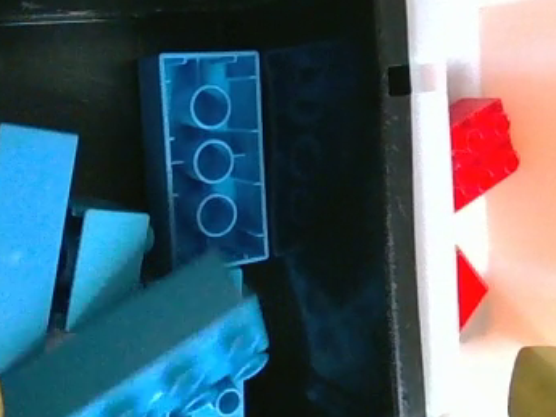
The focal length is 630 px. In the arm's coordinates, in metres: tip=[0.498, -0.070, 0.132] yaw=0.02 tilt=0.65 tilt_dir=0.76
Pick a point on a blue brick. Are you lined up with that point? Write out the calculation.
Blue brick: pixel (113, 235)
Spot straight below the gripper: (105, 276)
Gap right in the image ≈ 0.002 m
Gap up in the image ≈ 0.011 m
Image right, in the arm's axes = (cos(yaw), sin(yaw)) = (cos(0.02), sin(0.02)) = (1.000, 0.020)
Image up, in the arm's axes = (-sin(yaw), cos(yaw)) = (-0.020, 1.000)
Move = gap right × image right + gap up × image up = 0.002 × (1.000, 0.020) + 0.011 × (-0.020, 1.000) = (0.002, 0.011) m
Goal = tip + move = (0.498, -0.070) + (0.002, 0.011) = (0.500, -0.059) m
Length of the move = √(0.002² + 0.011²) = 0.011 m
Lined up (within 0.02 m)? 0.011 < 0.02, so yes
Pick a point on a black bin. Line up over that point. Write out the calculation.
Black bin: pixel (2, 36)
Spot straight below the gripper: (105, 276)
Gap right in the image ≈ -0.019 m
Gap up in the image ≈ 0.064 m
Image right, in the arm's axes = (cos(yaw), sin(yaw)) = (cos(0.02), sin(0.02)) = (1.000, 0.020)
Image up, in the arm's axes = (-sin(yaw), cos(yaw)) = (-0.020, 1.000)
Move = gap right × image right + gap up × image up = -0.019 × (1.000, 0.020) + 0.064 × (-0.020, 1.000) = (-0.020, 0.064) m
Goal = tip + move = (0.498, -0.070) + (-0.020, 0.064) = (0.478, -0.006) m
Length of the move = √((-0.020)² + 0.064²) = 0.067 m
Lined up before the move (within 0.02 m)? 0.067 ≥ 0.02, so no
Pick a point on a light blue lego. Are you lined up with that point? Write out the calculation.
Light blue lego: pixel (202, 99)
Spot straight below the gripper: (105, 276)
Gap right in the image ≈ 0.033 m
Gap up in the image ≈ 0.046 m
Image right, in the arm's axes = (cos(yaw), sin(yaw)) = (cos(0.02), sin(0.02)) = (1.000, 0.020)
Image up, in the arm's axes = (-sin(yaw), cos(yaw)) = (-0.020, 1.000)
Move = gap right × image right + gap up × image up = 0.033 × (1.000, 0.020) + 0.046 × (-0.020, 1.000) = (0.032, 0.047) m
Goal = tip + move = (0.498, -0.070) + (0.032, 0.047) = (0.530, -0.023) m
Length of the move = √(0.032² + 0.047²) = 0.057 m
Lined up (within 0.02 m)? 0.057 ≥ 0.02, so no
